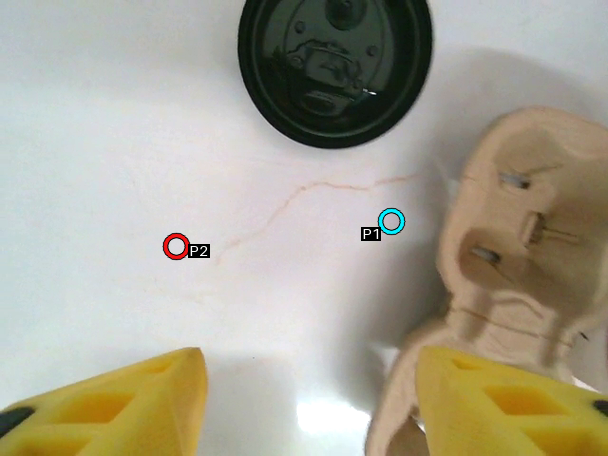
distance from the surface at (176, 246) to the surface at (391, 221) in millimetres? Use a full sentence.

The segment joining the surface at (176, 246) and the surface at (391, 221) has a length of 124 mm.

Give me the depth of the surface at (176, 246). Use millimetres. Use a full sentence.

The surface at (176, 246) sits 206 mm from the camera.

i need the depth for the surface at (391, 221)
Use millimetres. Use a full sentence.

The estimated depth of the surface at (391, 221) from the camera is 221 mm.

